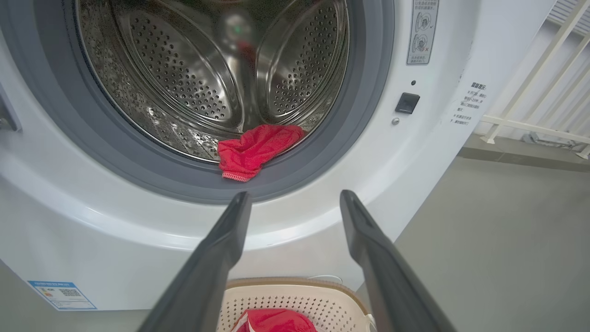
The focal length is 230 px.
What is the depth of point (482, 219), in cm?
83.7
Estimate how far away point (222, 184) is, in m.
0.30
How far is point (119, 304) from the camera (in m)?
0.39
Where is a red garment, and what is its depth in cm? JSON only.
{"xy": [259, 319], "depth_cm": 40.8}
